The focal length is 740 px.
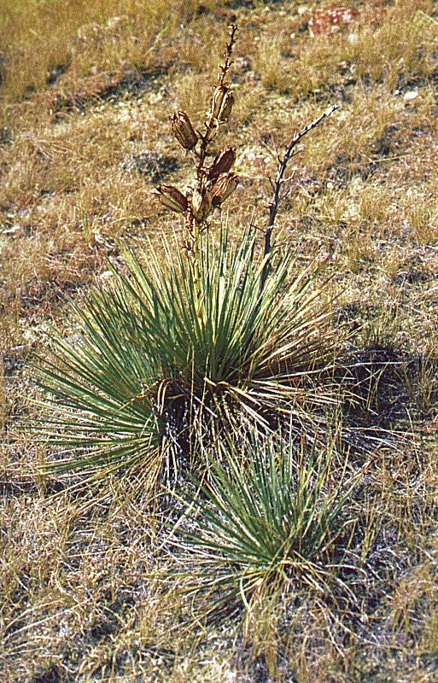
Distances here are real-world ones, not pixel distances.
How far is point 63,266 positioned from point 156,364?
1751 mm

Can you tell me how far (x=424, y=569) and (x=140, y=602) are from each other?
995mm

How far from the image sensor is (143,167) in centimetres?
525

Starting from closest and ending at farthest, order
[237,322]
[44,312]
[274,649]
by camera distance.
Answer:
[274,649], [237,322], [44,312]

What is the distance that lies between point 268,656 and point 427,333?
69.8 inches

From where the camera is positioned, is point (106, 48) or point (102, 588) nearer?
point (102, 588)

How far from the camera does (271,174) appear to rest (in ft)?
16.1

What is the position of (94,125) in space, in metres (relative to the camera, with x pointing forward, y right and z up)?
(5.79, -0.97, 1.68)

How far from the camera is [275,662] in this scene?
2348mm

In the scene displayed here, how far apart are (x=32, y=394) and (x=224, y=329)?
1.18 metres

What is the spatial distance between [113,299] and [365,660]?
63.3 inches

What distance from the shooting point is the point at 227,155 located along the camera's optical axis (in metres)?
2.80

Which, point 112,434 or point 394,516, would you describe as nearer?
point 394,516

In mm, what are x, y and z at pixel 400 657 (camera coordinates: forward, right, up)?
(2330, 569, -994)

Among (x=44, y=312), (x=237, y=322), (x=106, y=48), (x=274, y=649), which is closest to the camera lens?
(x=274, y=649)

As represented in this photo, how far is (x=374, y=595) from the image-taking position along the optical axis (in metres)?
2.50

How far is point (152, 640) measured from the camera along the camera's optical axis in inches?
98.7

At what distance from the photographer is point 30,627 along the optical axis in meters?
2.60

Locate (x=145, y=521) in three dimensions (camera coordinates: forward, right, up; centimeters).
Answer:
(289, -29, -70)

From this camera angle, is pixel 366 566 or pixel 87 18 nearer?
pixel 366 566

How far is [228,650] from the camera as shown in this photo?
8.04 feet

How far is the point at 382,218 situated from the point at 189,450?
2.06m

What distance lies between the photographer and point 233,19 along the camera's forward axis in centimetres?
654
